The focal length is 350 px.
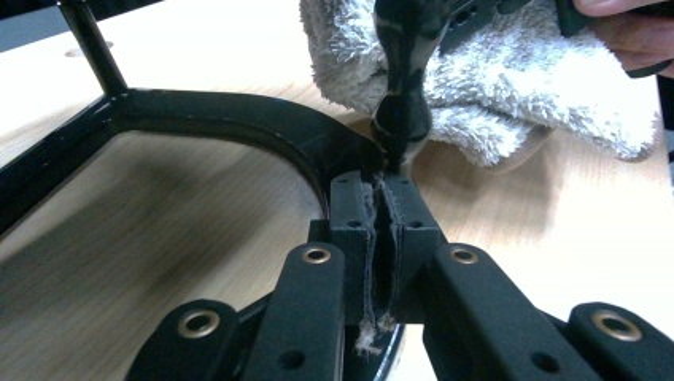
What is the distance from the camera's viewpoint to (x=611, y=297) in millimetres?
140

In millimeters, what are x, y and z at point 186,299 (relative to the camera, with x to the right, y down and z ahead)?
(-67, 48, 153)

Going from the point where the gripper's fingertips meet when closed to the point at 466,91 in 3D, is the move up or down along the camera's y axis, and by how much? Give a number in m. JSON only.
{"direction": "up", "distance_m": 0.053}

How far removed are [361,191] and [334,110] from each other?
17.8 cm

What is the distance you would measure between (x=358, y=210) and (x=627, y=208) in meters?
0.164

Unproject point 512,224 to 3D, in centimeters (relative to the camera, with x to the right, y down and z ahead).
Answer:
(8.6, 1.6, 16.9)

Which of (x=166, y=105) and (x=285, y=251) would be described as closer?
(x=285, y=251)

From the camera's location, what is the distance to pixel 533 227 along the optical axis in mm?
167

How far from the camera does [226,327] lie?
56 millimetres

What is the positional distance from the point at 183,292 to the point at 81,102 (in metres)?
0.263

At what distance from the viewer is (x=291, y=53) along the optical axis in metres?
0.357

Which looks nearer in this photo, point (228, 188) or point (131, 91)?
point (228, 188)

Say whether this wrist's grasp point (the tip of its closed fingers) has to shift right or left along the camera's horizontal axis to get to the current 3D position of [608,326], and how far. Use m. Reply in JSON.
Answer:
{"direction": "right", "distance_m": 0.036}

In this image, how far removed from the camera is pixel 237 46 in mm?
386

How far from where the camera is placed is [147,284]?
160mm

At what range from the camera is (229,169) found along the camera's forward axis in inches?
8.67

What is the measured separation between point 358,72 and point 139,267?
0.142 metres

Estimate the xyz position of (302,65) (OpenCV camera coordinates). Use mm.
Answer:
(-33, -120, 330)

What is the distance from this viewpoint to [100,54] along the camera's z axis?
25.8 cm

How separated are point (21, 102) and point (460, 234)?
1.335 ft

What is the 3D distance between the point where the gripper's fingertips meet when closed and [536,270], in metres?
0.090

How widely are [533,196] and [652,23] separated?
0.091 meters

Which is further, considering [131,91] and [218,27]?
[218,27]

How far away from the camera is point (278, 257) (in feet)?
0.544

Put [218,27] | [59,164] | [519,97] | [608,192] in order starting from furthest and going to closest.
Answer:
1. [218,27]
2. [59,164]
3. [608,192]
4. [519,97]

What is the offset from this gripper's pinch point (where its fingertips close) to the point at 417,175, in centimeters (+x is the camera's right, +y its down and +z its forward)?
(3.8, -1.7, 9.0)

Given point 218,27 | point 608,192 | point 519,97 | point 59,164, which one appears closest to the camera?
point 519,97
